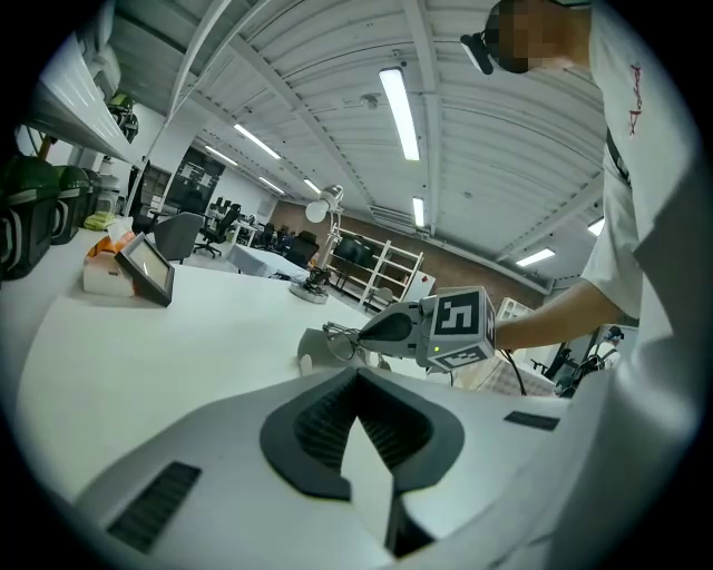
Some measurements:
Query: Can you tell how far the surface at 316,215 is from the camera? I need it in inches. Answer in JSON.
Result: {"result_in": 15.0}
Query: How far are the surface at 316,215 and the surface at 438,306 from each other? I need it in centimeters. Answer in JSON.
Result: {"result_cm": 33.3}
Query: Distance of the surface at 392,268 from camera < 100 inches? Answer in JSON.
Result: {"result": false}
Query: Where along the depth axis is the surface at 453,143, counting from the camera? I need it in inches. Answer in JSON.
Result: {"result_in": 61.3}
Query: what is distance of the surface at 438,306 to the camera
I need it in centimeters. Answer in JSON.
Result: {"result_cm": 19.1}
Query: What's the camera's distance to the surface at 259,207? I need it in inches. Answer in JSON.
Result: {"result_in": 186.8}
